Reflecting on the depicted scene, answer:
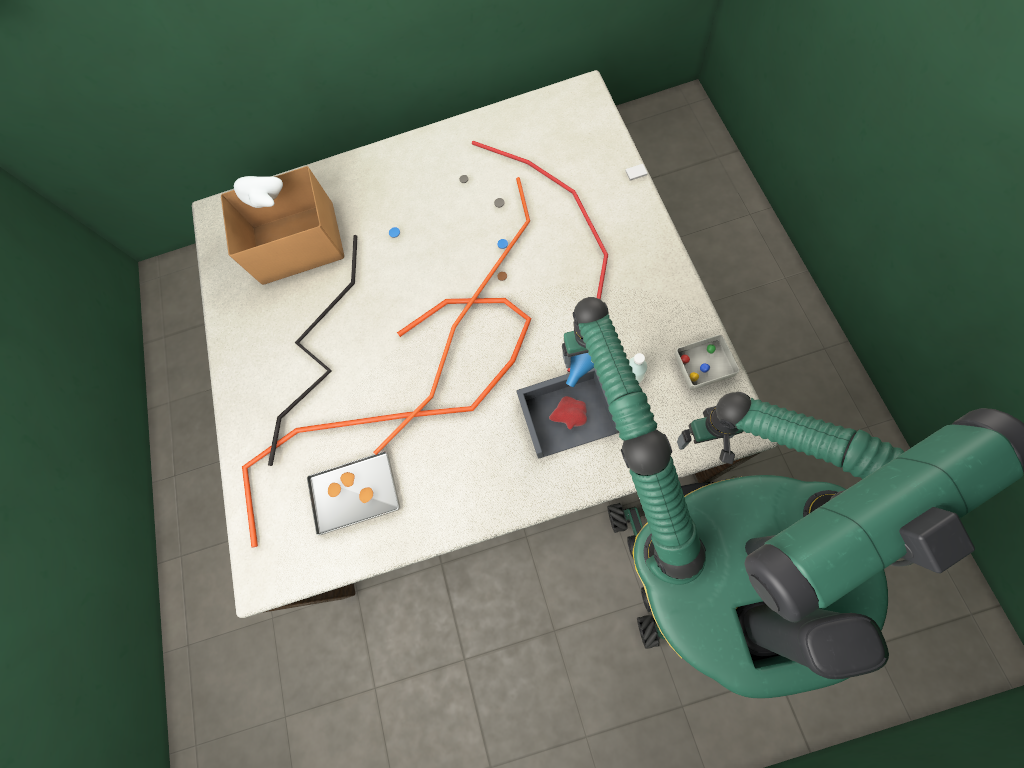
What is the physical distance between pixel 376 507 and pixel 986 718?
2.244m

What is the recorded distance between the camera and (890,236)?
2.049 metres

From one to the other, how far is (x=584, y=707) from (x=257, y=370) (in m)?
1.836

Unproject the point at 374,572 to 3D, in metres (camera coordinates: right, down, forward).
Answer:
(-0.431, 0.591, 1.661)

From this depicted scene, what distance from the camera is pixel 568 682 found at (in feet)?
7.133

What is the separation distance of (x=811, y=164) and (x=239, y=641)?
10.902 feet

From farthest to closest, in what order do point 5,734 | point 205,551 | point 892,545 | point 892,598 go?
point 205,551 > point 892,598 > point 5,734 > point 892,545

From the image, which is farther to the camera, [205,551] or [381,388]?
[205,551]

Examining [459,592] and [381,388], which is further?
[459,592]

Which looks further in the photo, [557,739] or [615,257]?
[557,739]

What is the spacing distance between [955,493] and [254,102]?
285.8 cm

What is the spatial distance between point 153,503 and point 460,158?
7.284ft

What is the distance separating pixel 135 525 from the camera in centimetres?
246.4

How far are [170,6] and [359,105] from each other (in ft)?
2.661

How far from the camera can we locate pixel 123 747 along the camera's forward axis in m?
2.059

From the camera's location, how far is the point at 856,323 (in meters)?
2.402

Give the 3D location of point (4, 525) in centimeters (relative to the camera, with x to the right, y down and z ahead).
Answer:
(-180.6, 50.3, 188.5)

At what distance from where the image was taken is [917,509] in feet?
2.148

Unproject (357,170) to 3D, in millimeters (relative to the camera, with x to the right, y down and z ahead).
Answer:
(-633, -875, 2172)

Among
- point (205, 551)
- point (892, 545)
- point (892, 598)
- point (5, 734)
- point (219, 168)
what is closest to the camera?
point (892, 545)

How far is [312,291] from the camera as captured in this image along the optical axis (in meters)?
2.011

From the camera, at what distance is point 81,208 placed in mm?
2669

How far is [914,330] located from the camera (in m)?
2.080
